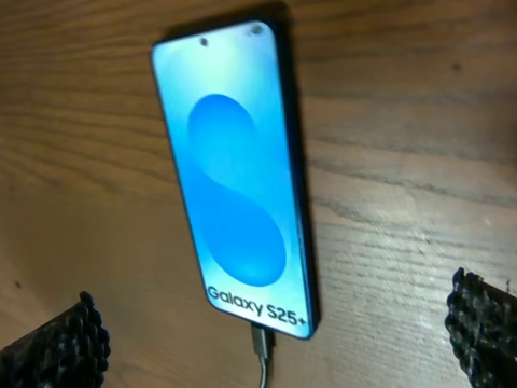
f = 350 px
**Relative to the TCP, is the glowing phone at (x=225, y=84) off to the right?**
no

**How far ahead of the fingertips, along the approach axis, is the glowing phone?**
~0.087 m

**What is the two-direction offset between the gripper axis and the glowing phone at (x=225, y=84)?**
0.017 m left, then 0.050 m up

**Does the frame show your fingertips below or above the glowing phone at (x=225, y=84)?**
below

